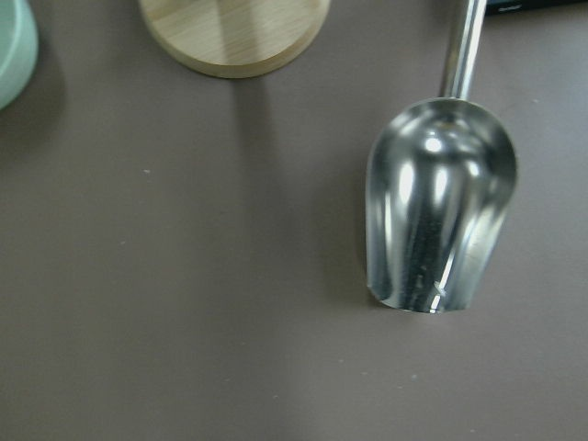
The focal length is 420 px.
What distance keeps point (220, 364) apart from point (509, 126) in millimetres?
281

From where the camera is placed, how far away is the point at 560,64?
32.8 centimetres

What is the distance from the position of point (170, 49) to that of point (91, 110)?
0.256 feet

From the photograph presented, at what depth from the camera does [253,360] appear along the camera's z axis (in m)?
0.31

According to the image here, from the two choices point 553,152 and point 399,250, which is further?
point 553,152

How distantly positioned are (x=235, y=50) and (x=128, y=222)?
0.15 meters

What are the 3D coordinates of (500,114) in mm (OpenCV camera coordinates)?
(157, -80, 325)

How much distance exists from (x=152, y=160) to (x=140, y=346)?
140 millimetres

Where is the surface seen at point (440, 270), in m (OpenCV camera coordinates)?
(0.100, 0.035, 0.292)

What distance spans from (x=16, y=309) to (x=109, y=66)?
0.20 meters

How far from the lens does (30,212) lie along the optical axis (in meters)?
0.32

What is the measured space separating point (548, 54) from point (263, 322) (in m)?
0.30

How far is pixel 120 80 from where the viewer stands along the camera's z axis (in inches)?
13.07

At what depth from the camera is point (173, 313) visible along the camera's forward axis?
31.4 centimetres

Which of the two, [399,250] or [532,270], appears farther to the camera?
[532,270]

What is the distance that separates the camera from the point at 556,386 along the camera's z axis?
0.30 m

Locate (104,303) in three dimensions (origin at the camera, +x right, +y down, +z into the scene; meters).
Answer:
(-0.142, 0.063, 0.316)

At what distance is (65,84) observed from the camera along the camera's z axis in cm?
33.2

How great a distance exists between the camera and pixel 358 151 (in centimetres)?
32.4

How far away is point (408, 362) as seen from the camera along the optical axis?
30.8 cm
